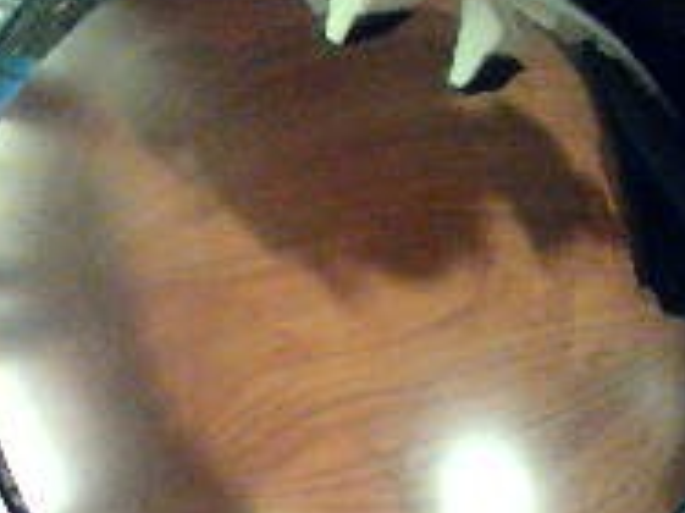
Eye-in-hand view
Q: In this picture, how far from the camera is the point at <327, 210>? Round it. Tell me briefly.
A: Close to 11 centimetres.
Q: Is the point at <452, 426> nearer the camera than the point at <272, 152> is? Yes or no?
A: yes
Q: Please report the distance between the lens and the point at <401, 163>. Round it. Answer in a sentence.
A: The camera is 11 centimetres from the point at <401, 163>.
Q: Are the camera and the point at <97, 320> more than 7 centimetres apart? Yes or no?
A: yes
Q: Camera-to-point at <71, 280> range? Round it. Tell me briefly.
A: Close to 12 centimetres.
